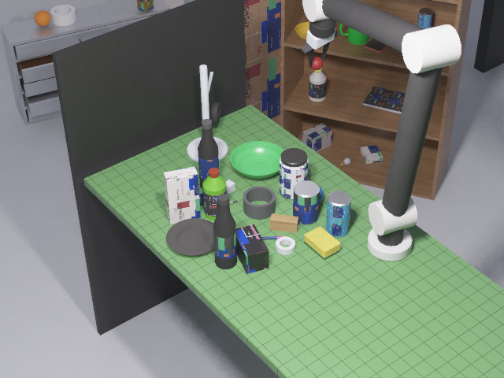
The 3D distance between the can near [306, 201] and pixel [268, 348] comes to 1.6 feet.
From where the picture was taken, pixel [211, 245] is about 8.9 feet away.
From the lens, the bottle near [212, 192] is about 9.0 feet away.
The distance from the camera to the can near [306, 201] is 8.9 feet.
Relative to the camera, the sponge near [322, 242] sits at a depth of 8.8 feet.
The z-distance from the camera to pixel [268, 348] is 7.9 feet.
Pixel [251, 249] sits 8.5 feet from the camera.
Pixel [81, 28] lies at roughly 14.0 feet from the camera.
